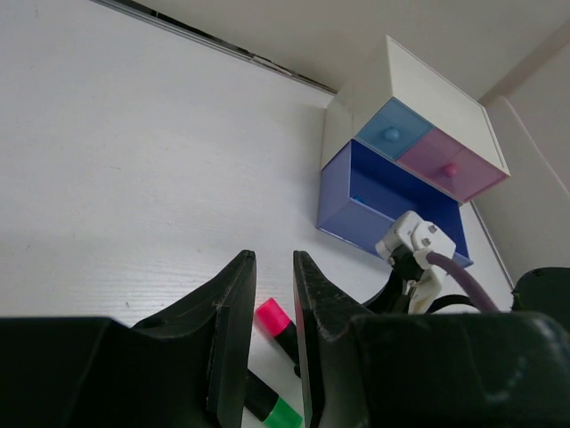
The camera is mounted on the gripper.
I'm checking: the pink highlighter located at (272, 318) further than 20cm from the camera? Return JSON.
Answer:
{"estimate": true}
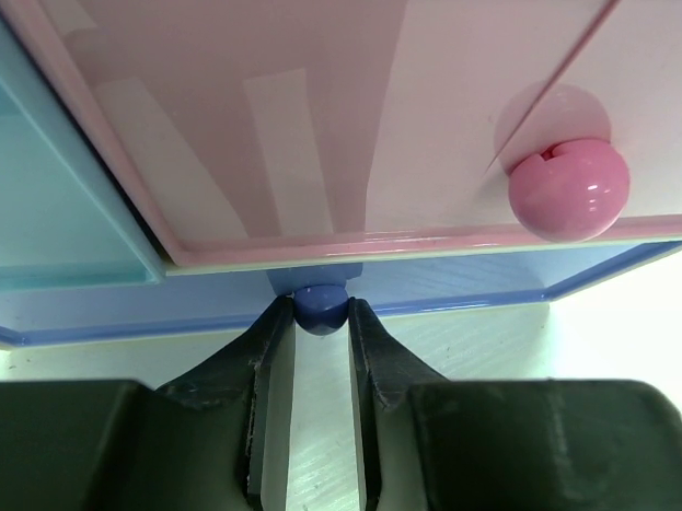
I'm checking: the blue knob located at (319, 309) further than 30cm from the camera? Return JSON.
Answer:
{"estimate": false}
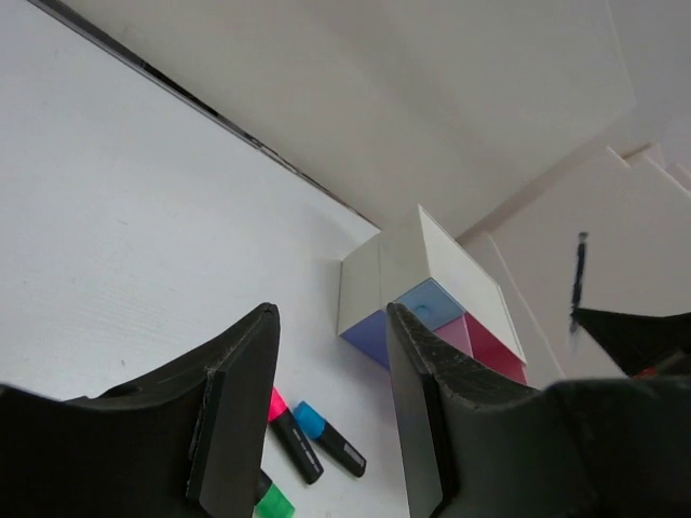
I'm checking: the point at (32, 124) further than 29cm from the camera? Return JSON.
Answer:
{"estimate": true}
